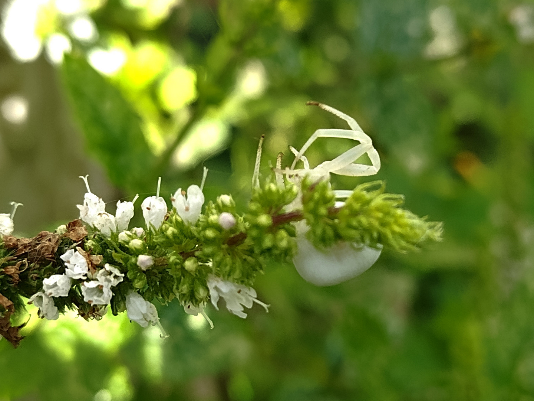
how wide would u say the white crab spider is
0.4 inches
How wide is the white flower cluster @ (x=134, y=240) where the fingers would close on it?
0.5 inches
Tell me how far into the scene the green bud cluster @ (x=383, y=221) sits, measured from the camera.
2.6 inches
